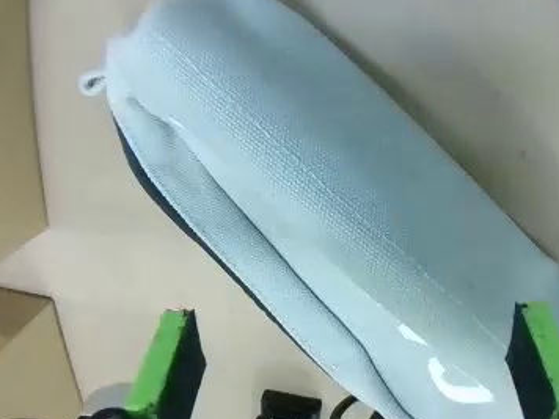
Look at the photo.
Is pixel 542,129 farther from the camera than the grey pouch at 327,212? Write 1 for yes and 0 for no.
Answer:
1
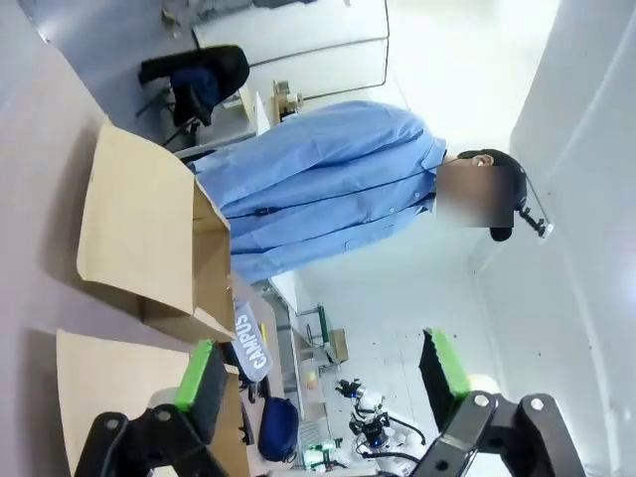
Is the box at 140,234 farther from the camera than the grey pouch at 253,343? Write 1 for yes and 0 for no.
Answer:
0
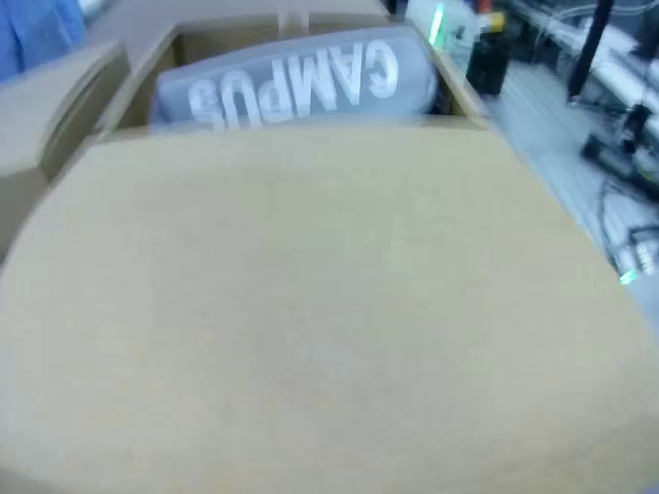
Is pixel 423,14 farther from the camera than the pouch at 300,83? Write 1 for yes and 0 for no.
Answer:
1
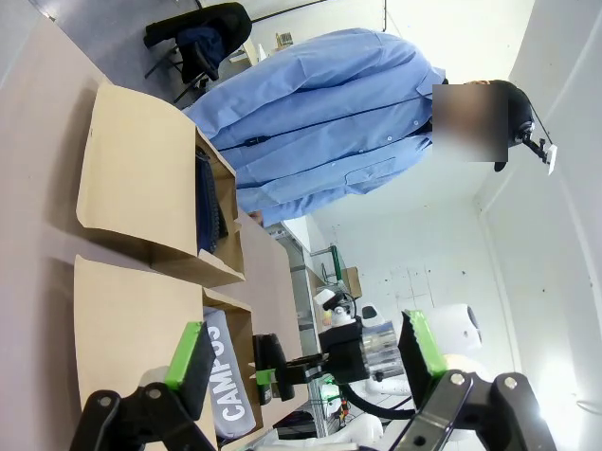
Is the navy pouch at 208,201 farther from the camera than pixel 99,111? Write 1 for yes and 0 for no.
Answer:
1
